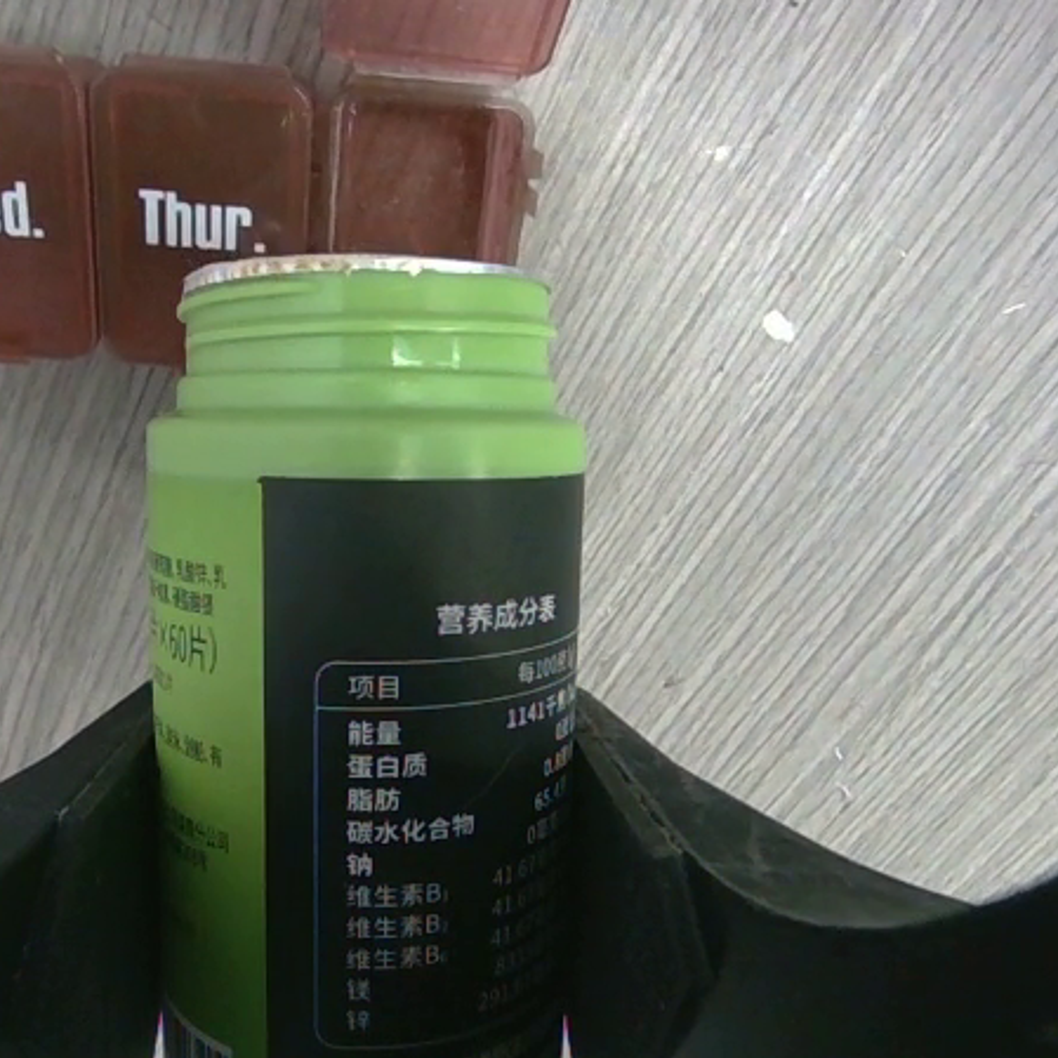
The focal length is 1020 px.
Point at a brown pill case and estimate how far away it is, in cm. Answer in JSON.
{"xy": [76, 177], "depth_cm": 13.2}
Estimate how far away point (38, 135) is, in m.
0.129
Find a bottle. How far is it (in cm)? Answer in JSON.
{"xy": [368, 458], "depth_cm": 9.1}
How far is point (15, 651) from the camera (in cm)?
19.3
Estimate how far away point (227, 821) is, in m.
0.088
